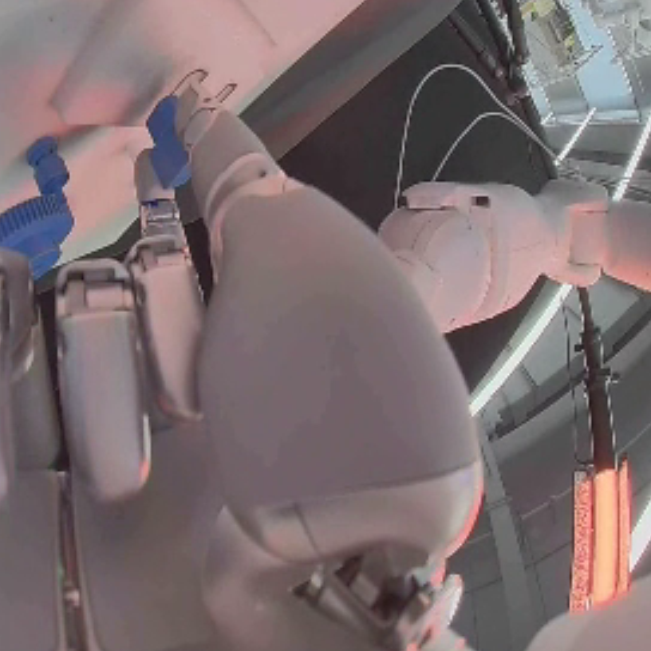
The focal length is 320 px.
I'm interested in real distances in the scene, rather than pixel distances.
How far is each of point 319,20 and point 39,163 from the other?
0.17 m

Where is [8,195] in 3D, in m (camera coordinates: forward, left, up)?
(0.085, 0.132, 0.037)

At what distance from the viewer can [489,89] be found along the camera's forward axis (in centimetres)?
61.6

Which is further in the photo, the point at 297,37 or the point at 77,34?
the point at 297,37

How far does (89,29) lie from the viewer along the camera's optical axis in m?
0.06

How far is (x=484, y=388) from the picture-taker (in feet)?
7.55

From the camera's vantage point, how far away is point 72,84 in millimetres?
67

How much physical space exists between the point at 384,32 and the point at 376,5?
0.343 feet

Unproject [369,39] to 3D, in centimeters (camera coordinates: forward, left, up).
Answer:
(28.1, -5.9, 23.0)

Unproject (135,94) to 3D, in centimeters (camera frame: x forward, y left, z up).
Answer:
(9.4, 7.1, 7.0)

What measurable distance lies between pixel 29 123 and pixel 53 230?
0.225 ft

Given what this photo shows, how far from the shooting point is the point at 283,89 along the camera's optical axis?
24.6 cm

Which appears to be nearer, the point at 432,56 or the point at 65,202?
the point at 65,202

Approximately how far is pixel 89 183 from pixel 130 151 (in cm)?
2.8

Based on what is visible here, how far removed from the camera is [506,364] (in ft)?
7.76

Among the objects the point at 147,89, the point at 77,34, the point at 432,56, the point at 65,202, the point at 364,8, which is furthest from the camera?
the point at 432,56

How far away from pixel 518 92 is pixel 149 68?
728mm

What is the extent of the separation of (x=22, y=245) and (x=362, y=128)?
0.63m

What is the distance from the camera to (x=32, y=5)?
36 mm

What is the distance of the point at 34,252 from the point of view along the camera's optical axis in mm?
113

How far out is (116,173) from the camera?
154 millimetres

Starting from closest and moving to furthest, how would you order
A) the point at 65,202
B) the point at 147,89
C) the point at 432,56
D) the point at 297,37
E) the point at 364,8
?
the point at 147,89 < the point at 65,202 < the point at 297,37 < the point at 364,8 < the point at 432,56

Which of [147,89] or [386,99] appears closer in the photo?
[147,89]
